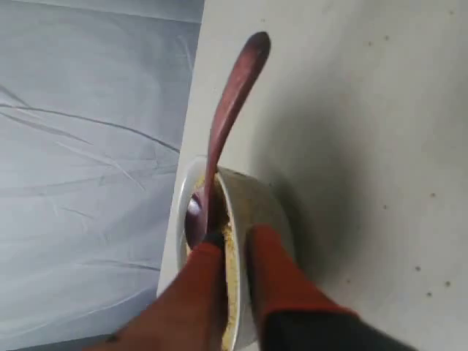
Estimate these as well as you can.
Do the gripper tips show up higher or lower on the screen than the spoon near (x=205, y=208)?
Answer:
Lower.
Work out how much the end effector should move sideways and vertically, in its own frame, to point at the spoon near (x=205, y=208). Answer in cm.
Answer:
Left: 1.7 centimetres, down: 3.2 centimetres.
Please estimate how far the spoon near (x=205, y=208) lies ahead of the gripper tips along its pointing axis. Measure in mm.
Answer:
99 millimetres.
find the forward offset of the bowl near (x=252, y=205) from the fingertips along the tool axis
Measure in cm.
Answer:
6.8 centimetres.
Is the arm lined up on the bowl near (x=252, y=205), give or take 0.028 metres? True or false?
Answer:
True.
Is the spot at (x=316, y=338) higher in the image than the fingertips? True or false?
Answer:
False.
